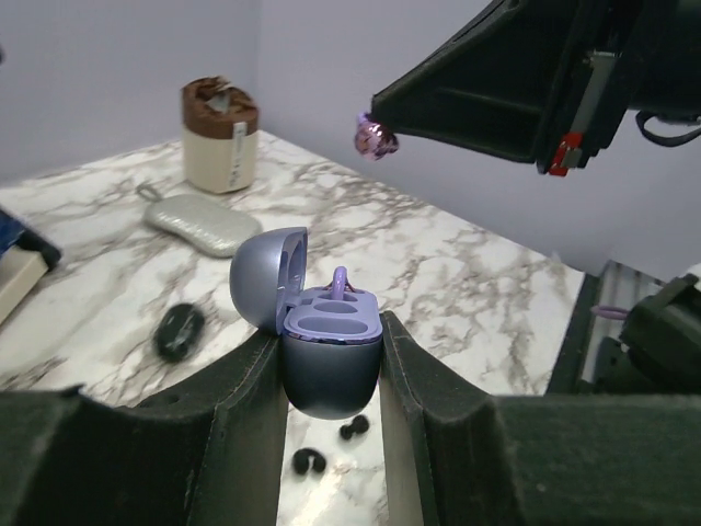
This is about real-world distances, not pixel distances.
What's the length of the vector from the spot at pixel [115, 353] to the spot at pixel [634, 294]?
67.3 centimeters
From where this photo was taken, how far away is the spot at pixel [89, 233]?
52.0 centimeters
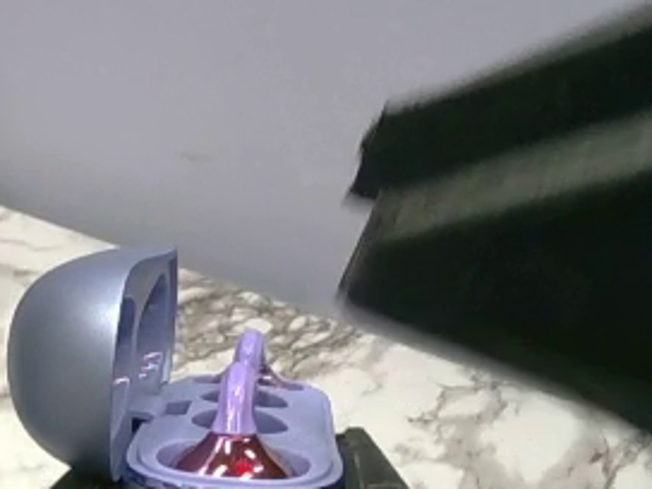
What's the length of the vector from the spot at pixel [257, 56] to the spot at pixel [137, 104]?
12.3 centimeters
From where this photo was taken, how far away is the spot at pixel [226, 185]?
78.6 centimeters
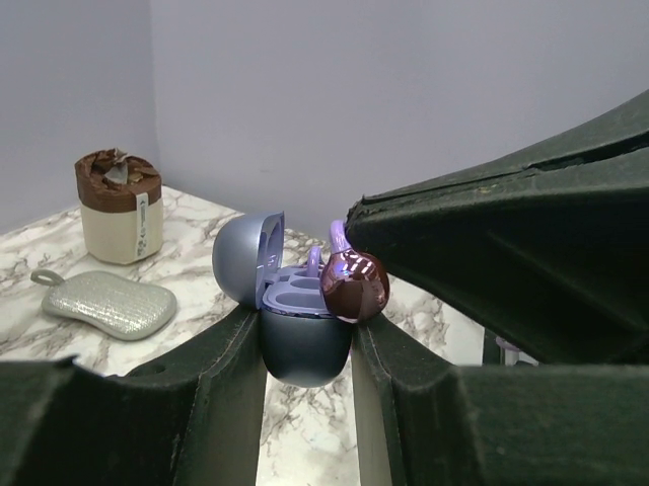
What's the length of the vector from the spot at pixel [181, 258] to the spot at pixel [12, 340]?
23.2 centimeters
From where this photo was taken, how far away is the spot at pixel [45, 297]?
47.6 centimeters
